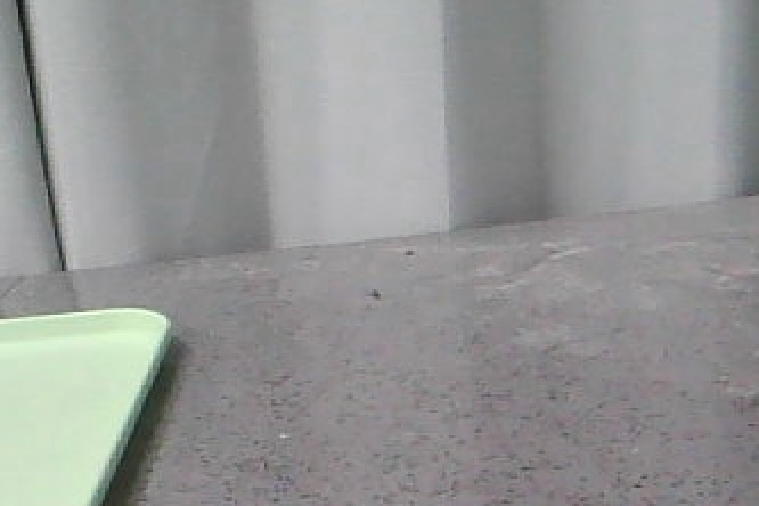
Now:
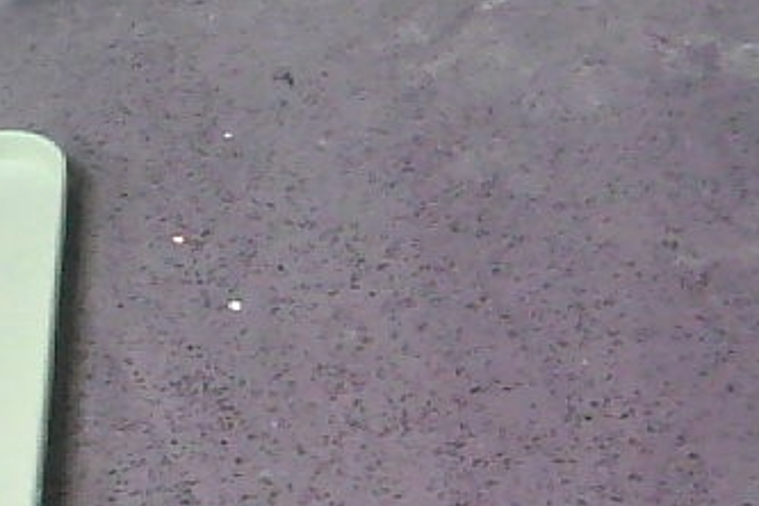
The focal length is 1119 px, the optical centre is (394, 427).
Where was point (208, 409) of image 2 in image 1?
[266, 479]
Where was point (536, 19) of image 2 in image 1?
[600, 262]
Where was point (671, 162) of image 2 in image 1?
[722, 336]
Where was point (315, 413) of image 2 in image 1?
[368, 482]
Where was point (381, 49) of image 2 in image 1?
[460, 279]
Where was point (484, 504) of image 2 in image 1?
out of view
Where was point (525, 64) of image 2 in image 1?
[588, 285]
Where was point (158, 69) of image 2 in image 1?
[262, 291]
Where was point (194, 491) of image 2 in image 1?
out of view
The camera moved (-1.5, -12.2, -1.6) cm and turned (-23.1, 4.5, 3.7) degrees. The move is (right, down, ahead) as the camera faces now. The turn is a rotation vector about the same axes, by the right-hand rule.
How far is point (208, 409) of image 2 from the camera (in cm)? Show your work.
Same point in image 1: (266, 479)
Lens distortion: small
Corrected for the turn = (266, 479) rotated by (23.1, -4.5, -3.7) degrees = (152, 20)
Parallax in y = 20 - 409 = -389 px
Pixels from centre = 20 - 427 = -407 px
Depth = (focal length · move down - pixels from centre · move ahead) / parallax = (1119 · (-12.2) - (-407) · (-1.6)) / (-389) = (-13651.8 - 651.2) / (-389) = -14303 / (-389) = 36.8 cm
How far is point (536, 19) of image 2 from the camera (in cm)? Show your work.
Same point in image 1: (600, 262)
Lens distortion: small
Corrected for the turn = (600, 262) rotated by (23.1, -4.5, -3.7) degrees = (506, -266)
Parallax in y = -266 - 19 = -285 px
Pixels from centre = -266 - 427 = -693 px
Depth = (focal length · move down - pixels from centre · move ahead) / parallax = (1119 · (-12.2) - (-693) · (-1.6)) / (-285) = (-13651.8 - 1108.8) / (-285) = -14760.6 / (-285) = 51.8 cm
